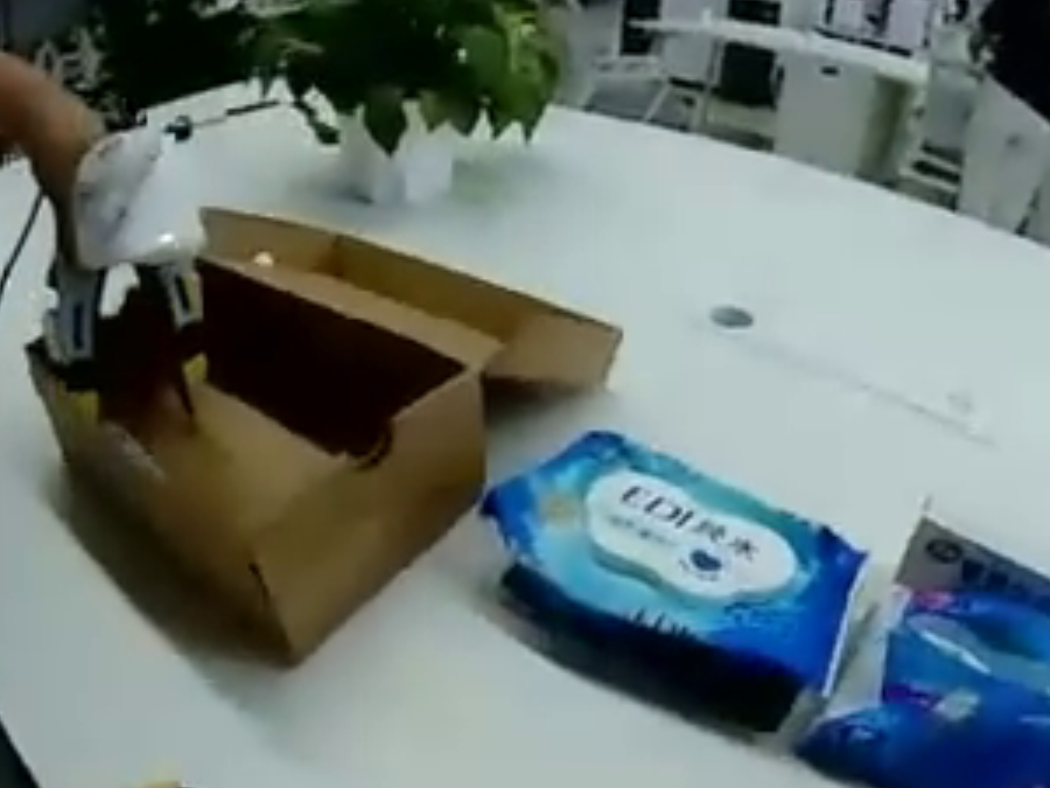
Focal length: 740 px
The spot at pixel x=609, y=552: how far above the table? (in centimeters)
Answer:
4.5 centimetres
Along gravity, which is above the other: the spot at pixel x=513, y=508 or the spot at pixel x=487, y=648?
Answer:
the spot at pixel x=513, y=508
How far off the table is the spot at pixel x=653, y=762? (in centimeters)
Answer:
0.0 centimetres
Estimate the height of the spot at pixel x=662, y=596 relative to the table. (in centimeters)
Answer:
4.1 centimetres
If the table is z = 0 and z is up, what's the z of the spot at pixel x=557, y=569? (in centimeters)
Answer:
3.9 centimetres
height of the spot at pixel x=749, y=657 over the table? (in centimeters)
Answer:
4.2 centimetres
